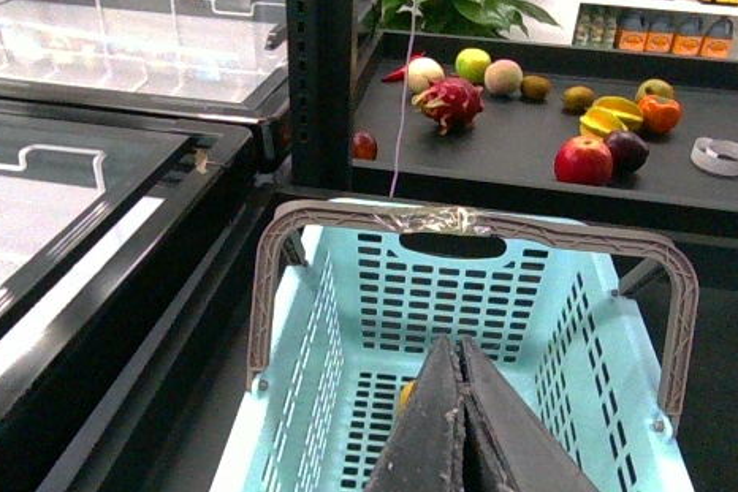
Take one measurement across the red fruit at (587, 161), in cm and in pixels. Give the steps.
Physical span ≈ 9.5 cm
Opposite edges: (555, 161), (612, 161)
Apparent span = 612 - 555 = 57 px
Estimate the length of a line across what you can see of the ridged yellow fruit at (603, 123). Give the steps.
Physical span ≈ 8.6 cm
Opposite edges: (582, 118), (625, 129)
Apparent span = √((625 - 582)² + (129 - 118)²) = 44 px
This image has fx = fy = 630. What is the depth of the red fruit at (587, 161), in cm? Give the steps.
Depth = focal length · physical span / apparent span = 630 · 9.5 / 57 = 105.0 cm
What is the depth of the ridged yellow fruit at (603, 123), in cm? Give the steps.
Depth = focal length · physical span / apparent span = 630 · 8.6 / 44 = 123.1 cm
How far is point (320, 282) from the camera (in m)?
0.607
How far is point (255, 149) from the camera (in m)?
0.911
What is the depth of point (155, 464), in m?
0.588
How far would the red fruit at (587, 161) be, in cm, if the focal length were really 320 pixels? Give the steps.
Depth = focal length · physical span / apparent span = 320 · 9.5 / 57 = 53.3 cm
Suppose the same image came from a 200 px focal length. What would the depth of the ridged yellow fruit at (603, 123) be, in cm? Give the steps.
Depth = focal length · physical span / apparent span = 200 · 8.6 / 44 = 39.1 cm
